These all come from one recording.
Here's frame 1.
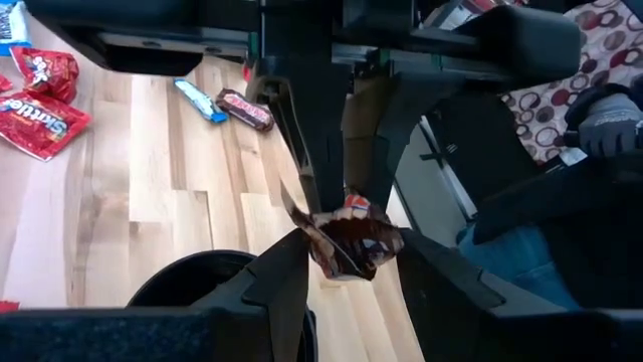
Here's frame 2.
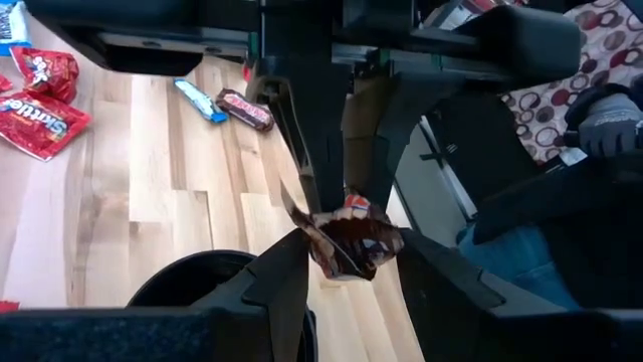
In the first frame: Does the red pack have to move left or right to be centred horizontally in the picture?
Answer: Right.
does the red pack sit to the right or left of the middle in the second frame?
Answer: Left.
